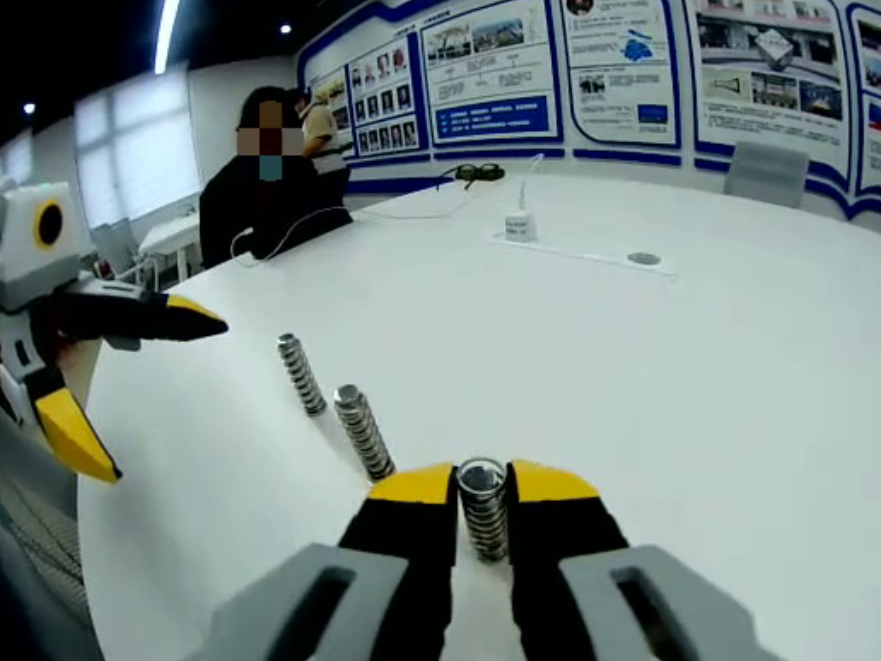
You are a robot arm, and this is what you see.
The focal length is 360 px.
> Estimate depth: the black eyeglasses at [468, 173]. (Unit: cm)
105.0
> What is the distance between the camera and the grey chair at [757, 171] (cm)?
117.4
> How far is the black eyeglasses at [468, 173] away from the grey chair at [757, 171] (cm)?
126.2
